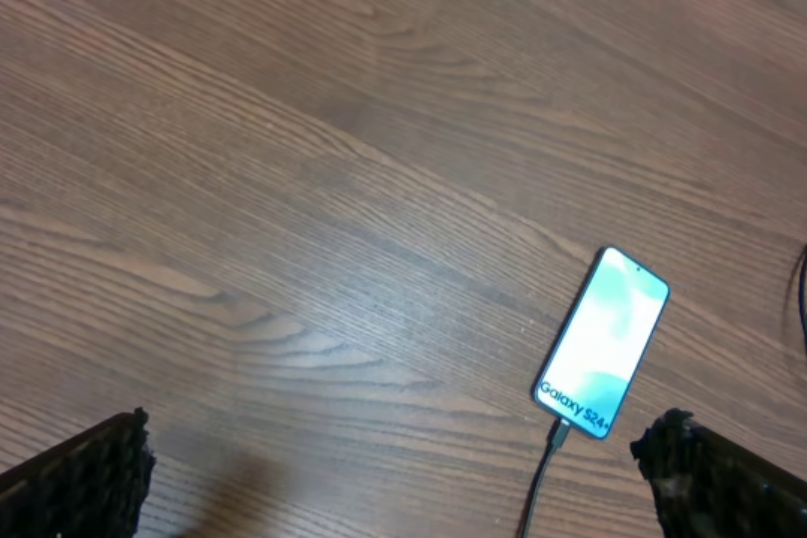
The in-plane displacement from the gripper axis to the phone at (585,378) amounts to 17cm to the right and 19cm down.
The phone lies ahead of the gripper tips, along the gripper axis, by 26cm.
